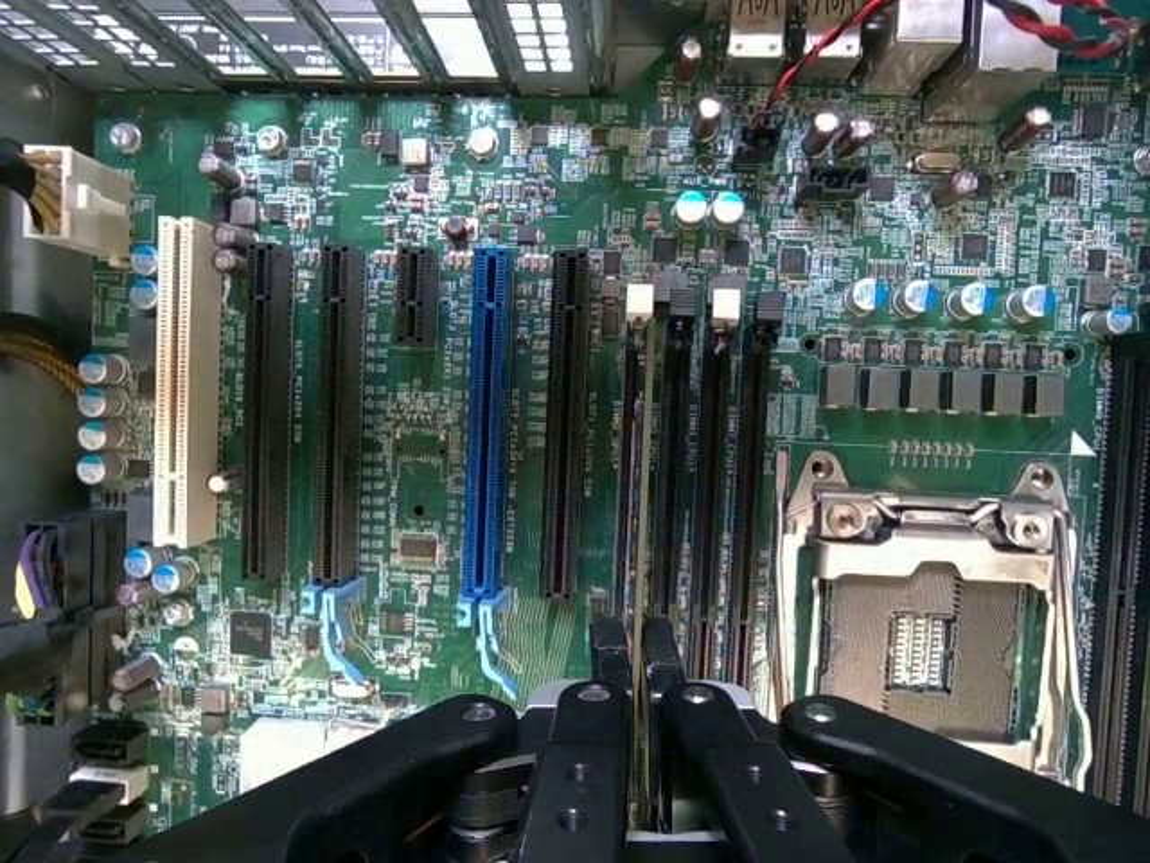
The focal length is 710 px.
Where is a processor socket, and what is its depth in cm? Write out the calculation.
Pixel: (924, 622)
Endpoints: (776, 604), (1075, 624)
Span in pixels = sqrt((1075 - 776)^2 + (624 - 604)^2) = 300 px
Physical span: about 7.5 cm
Depth = focal length * physical span / span in pixels = 710 * 7.5 / 300 = 17.8 cm
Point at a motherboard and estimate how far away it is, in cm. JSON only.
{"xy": [394, 540], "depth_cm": 19.4}
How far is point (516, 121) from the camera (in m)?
0.188
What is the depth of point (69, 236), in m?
0.173
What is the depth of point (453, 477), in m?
0.192
